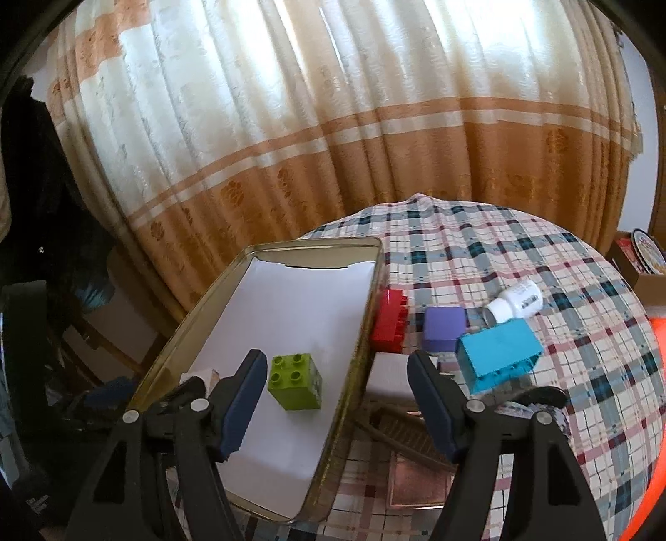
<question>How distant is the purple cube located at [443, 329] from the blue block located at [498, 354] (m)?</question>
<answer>It comes to 0.057 m.</answer>
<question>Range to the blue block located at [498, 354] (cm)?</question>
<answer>15.9 cm or so.</answer>
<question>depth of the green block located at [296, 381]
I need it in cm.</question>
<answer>It's roughly 17.1 cm from the lens.</answer>
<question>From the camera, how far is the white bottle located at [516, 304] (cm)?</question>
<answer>It's about 18.4 cm away.</answer>
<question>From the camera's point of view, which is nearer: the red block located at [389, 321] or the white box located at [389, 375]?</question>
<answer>That's the white box.</answer>
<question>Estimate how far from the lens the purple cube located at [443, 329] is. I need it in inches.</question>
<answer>8.2 in, roughly.</answer>
